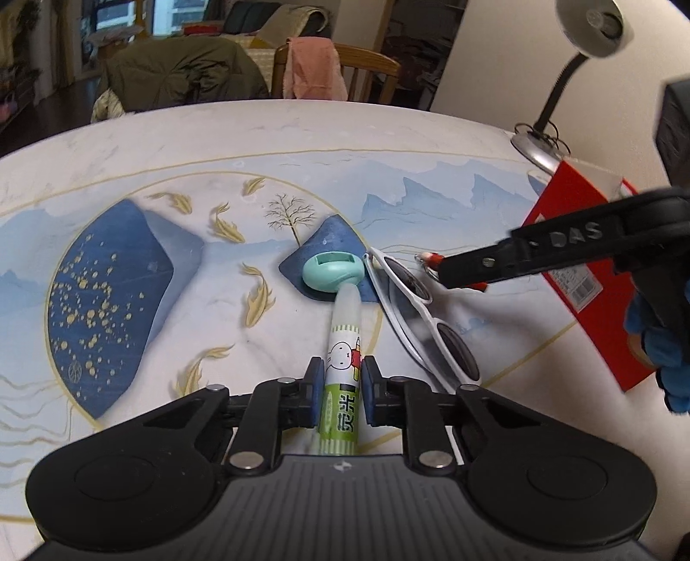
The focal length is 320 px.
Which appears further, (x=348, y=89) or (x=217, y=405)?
(x=348, y=89)

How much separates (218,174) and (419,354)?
24.0 cm

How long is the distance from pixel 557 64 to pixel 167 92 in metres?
1.216

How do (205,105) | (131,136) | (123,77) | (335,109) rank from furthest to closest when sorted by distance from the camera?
(123,77), (335,109), (205,105), (131,136)

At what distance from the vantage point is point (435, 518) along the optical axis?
4.3 centimetres

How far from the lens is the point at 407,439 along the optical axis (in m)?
0.069

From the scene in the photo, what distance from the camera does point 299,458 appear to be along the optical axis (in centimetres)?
6.1

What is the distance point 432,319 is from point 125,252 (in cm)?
22.2

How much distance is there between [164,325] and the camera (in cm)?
17.5

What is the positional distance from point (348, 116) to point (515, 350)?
397 millimetres

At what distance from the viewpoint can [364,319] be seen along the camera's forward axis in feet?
0.685

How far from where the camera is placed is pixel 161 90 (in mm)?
794

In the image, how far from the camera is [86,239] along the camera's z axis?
7.86 inches

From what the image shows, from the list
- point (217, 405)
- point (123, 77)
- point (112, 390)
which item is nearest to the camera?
point (217, 405)

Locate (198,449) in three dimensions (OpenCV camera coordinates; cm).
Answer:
(-3.3, 3.8, 6.3)

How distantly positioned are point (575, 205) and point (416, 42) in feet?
14.382

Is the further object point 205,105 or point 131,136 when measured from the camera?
point 205,105

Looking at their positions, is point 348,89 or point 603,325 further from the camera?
point 348,89

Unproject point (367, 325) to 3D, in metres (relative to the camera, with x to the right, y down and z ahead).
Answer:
(0.017, 0.024, 0.207)

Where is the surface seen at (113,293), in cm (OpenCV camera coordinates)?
(-15.4, 0.3, 17.9)

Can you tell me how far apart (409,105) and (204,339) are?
139.12 inches

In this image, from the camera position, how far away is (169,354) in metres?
0.164

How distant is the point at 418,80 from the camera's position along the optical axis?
2.903 meters
